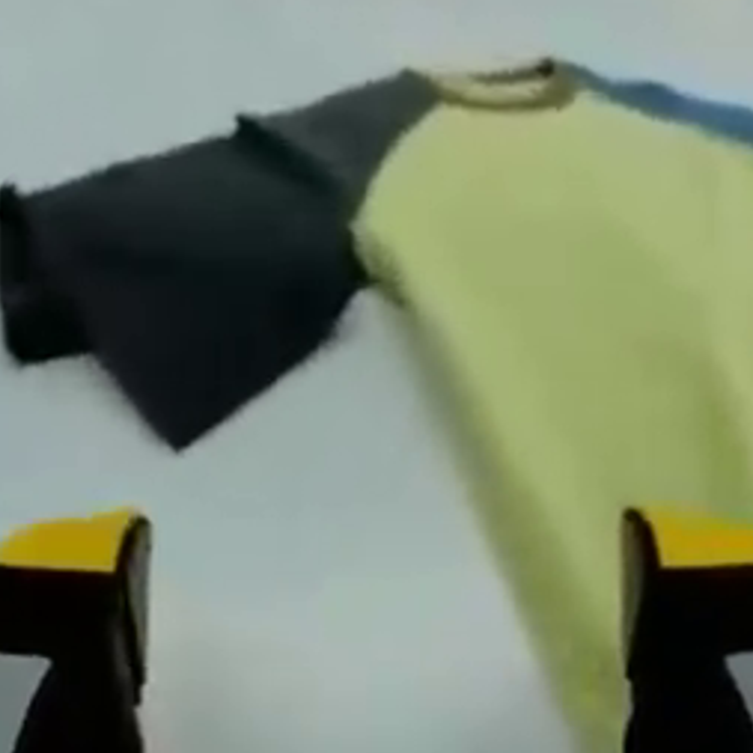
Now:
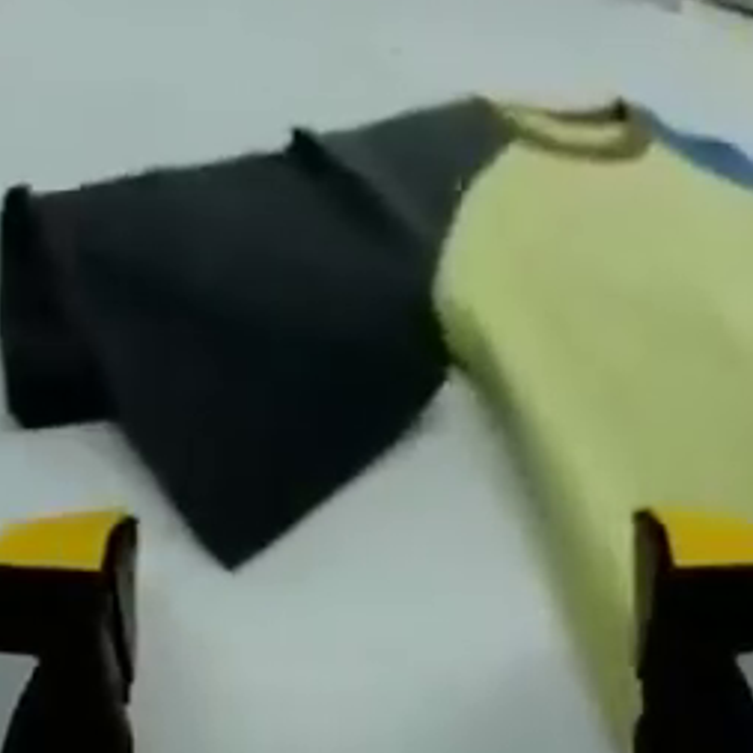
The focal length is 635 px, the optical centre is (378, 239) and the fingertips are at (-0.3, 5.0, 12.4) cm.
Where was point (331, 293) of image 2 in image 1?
[269, 241]
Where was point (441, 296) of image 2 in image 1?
[364, 237]
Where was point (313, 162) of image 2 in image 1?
[256, 141]
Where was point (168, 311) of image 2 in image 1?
[131, 266]
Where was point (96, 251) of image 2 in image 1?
[75, 229]
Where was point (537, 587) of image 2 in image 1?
[464, 510]
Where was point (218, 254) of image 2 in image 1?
[176, 221]
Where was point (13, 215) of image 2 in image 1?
[4, 209]
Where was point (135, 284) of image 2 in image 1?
[104, 248]
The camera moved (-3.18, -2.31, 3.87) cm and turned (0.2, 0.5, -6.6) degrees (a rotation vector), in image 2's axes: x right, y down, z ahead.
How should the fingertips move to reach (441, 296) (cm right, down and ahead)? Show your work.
Match in image 1: (364, 237)
Lens distortion: small
Corrected for the turn = (364, 237) rotated by (-0.2, -0.5, 6.6) degrees = (359, 237)
Parallax in x = 359 - 441 = -82 px
Pixels from centre = 359 - 378 = -19 px
Depth = (focal length × move right - pixels from centre × move ahead) / parallax = (635 × (-3.18) - (-19) × 3.87) / (-82) = (-2019.3 - (-73.53)) / (-82) = -1945.77 / (-82) = 23.7 cm
Right of the camera = (x - centre x) × depth / focal length = (441 - 378) × 23.7 / 635 = 2.4 cm
Down from the camera = (y - centre y) × depth / focal length = (296 - 239) × 23.7 / 635 = 2.1 cm
Offset = (right, down, depth) - fingertips = (2.4, 2.1, 23.7) - (-0.3, 5.0, 12.4) = (2.7, -2.9, 11.3) cm
Between the fingers? no
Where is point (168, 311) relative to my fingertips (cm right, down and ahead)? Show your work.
Match in image 1: (131, 266)
Lens distortion: small
Corrected for the turn = (131, 266) rotated by (-0.2, -0.5, 6.6) degrees = (123, 239)
Parallax in y = 239 - 311 = -72 px
Pixels from centre = 239 - 239 = 0 px
Depth = (focal length × move down - pixels from centre × move ahead) / parallax = (635 × (-2.31) - 0 × 3.87) / (-72) = (-1466.85 - 0) / (-72) = -1466.85 / (-72) = 20.4 cm
Right of the camera ≈ -7.1 cm
Down from the camera ≈ 2.4 cm
Offset = (right, down, depth) - fingertips = (-7.1, 2.4, 20.4) - (-0.3, 5.0, 12.4) = (-6.8, -2.6, 8.0) cm
Between the fingers? no
